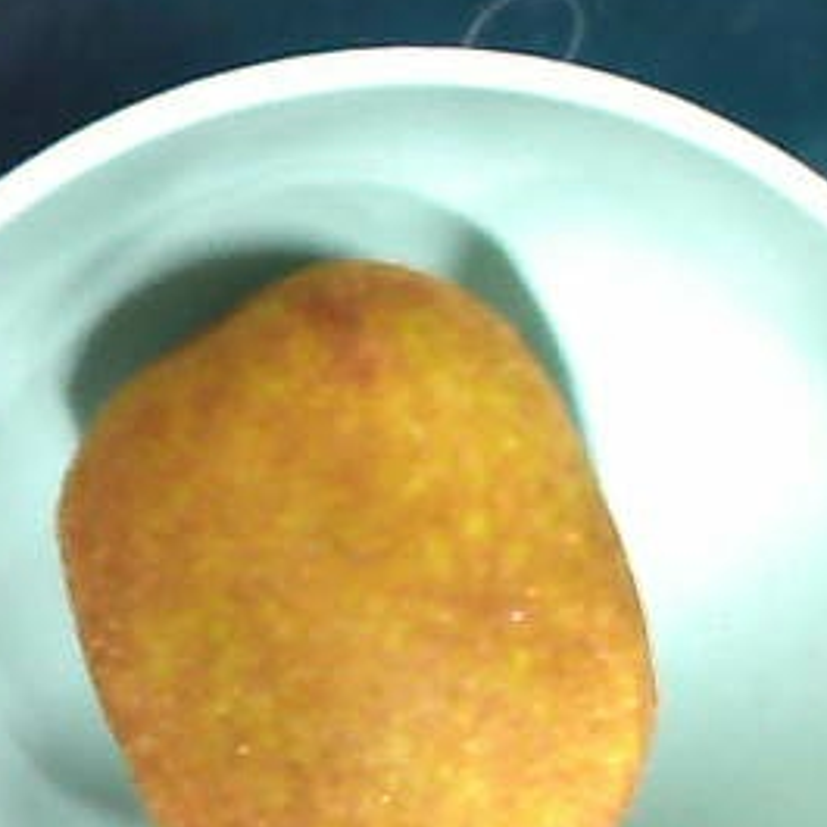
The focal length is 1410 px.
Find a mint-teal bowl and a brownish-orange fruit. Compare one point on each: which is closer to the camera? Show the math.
Mint-teal bowl: at (803, 441), depth ≈ 16.6 cm
Brownish-orange fruit: at (357, 603), depth ≈ 13.6 cm
Compare the depths: 13.6 < 16.6
Closer to the camera: brownish-orange fruit
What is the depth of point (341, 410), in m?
0.140
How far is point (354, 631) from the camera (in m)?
0.136
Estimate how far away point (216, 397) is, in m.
0.142
